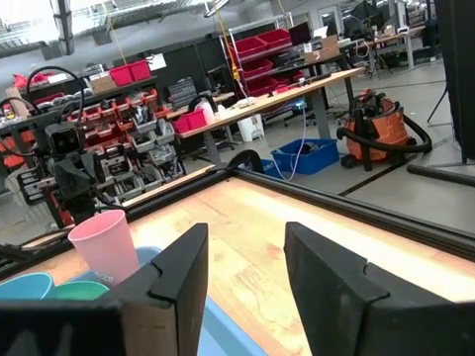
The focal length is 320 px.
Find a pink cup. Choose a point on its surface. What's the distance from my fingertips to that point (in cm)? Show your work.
Where the fingertips would meet: at (245, 233), depth ≈ 10.9 cm
Pink cup: at (99, 237), depth ≈ 41.8 cm
Ahead = object depth - fingertip depth = 41.8 - 10.9 = 30.9 cm
Right of the fingertips ≈ -16.1 cm
Down from the fingertips ≈ 5.8 cm
Straight-line distance = √(ahead² + right² + down²) = √(30.9² + (-16.1)² + 5.8²) = 35.3 cm
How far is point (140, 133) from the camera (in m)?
2.330
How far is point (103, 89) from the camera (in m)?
2.222
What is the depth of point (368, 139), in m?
2.421
